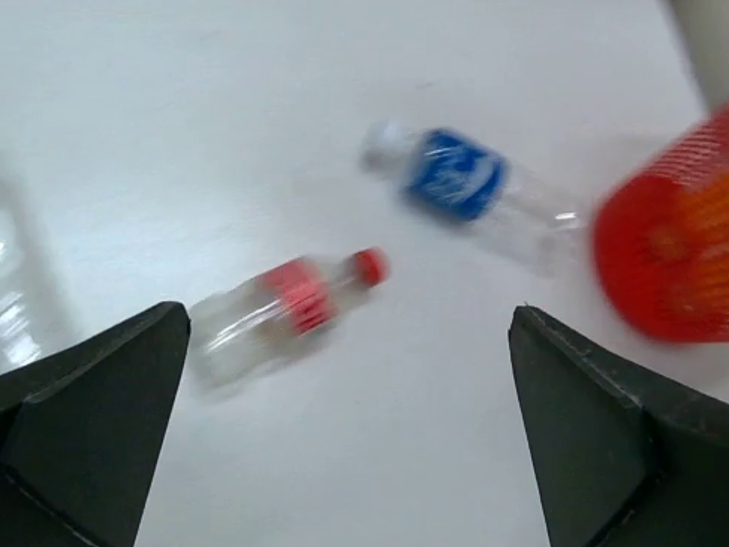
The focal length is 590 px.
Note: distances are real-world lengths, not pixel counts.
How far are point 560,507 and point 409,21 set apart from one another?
21.30 inches

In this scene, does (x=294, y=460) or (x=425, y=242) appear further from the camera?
(x=425, y=242)

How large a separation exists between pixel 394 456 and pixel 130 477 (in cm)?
36.5

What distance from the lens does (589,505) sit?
0.097 meters

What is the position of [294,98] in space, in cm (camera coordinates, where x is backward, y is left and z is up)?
(-50.5, 6.1, 15.2)

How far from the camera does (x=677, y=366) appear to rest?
1.913ft

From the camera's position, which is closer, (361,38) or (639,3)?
(361,38)

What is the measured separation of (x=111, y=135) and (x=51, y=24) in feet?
0.331

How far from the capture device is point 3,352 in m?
0.388

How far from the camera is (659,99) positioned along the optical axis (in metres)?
0.671

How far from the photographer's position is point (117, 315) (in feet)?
1.369

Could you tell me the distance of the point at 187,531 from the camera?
1.317ft

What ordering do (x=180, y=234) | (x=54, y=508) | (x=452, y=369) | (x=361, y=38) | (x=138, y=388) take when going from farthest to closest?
(x=361, y=38) → (x=452, y=369) → (x=180, y=234) → (x=138, y=388) → (x=54, y=508)

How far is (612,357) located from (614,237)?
504 millimetres

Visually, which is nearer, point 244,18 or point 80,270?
point 80,270

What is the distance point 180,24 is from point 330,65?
0.132m

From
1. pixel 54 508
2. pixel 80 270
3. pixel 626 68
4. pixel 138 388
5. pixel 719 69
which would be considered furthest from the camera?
pixel 719 69

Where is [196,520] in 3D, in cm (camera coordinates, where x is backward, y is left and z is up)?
(-40.5, 11.4, -16.8)

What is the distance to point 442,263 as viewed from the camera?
0.518 metres

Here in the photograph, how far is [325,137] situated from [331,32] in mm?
108

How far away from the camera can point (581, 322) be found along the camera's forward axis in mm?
555

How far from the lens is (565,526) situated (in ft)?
0.361

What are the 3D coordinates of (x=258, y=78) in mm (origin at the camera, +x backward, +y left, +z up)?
(-497, 91, 167)
